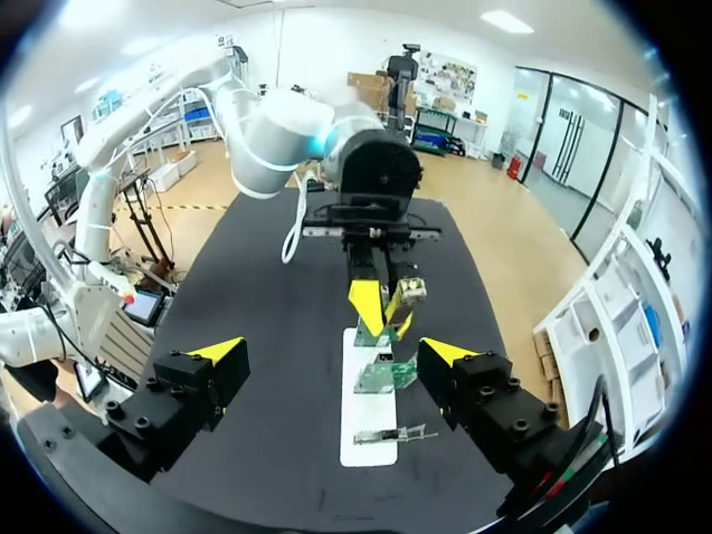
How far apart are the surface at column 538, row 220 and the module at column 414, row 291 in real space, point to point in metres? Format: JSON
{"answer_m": 3.508}
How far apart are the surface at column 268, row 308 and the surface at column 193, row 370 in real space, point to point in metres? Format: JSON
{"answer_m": 0.363}
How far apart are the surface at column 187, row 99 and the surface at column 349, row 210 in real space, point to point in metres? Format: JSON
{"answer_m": 5.073}
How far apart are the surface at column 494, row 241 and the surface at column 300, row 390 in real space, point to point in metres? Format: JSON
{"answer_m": 2.223}
